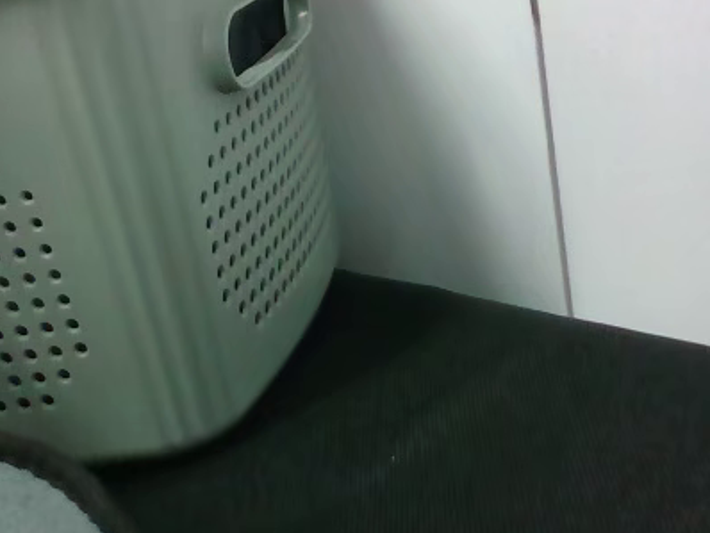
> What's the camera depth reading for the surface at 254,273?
about 0.435 meters
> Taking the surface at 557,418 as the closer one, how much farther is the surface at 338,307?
about 0.128 meters
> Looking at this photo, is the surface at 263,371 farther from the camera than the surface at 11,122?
yes
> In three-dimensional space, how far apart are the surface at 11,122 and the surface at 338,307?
about 0.213 meters
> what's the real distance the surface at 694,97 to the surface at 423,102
about 0.126 meters
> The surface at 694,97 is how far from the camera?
about 0.467 meters
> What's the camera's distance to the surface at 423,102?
about 0.531 meters
